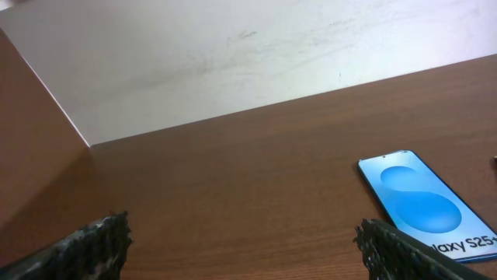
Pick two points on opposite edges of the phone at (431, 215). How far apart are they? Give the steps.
Actual size ≈ 15.3 cm
Endpoints: (372, 158), (477, 260)
Size in pixels = √((477 − 372)² + (260 − 158)²) = 146 px
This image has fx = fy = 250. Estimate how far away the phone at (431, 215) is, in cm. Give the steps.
Depth = focal length × actual size / size in pixels = 250 × 15.3 / 146 = 26.2 cm
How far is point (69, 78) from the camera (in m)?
0.633
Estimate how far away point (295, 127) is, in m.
0.497
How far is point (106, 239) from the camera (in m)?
0.088
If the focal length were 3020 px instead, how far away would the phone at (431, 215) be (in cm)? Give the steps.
Depth = focal length × actual size / size in pixels = 3020 × 15.3 / 146 = 316.5 cm
